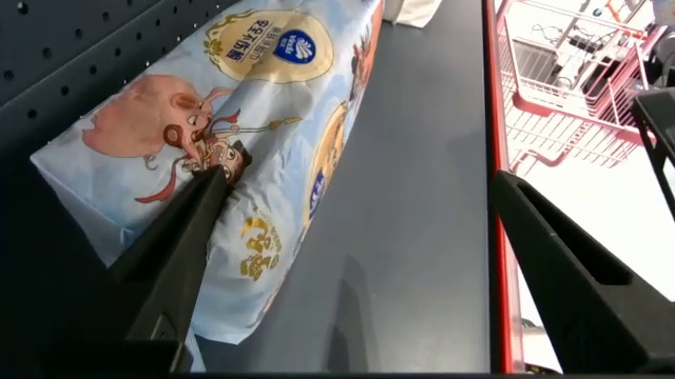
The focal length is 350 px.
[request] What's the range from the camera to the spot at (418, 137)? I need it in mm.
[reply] Approximately 297 millimetres
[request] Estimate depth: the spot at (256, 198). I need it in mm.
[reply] Approximately 108 millimetres
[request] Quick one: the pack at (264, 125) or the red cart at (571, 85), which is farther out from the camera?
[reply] The red cart
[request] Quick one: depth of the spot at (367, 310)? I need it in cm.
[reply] Approximately 19.8 centimetres
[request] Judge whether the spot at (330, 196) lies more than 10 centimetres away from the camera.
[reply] Yes
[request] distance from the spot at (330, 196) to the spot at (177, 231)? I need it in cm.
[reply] Approximately 15.5 centimetres
